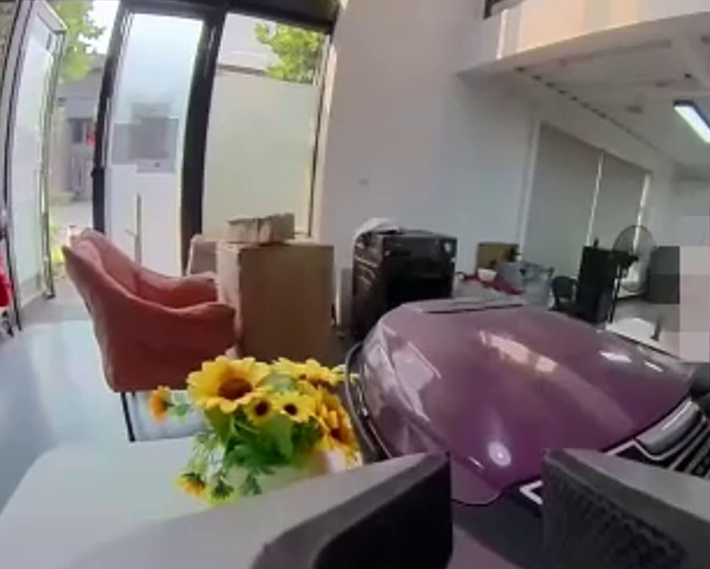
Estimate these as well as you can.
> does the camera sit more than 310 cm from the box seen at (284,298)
No
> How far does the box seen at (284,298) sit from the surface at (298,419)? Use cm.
Around 164.5 cm.
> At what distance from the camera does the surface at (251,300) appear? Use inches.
Roughly 73.1 in.
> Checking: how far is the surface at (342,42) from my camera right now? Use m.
Roughly 2.626 m.
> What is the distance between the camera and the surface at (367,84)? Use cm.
Around 278.3 cm.
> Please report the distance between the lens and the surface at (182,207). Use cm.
Around 282.1 cm.
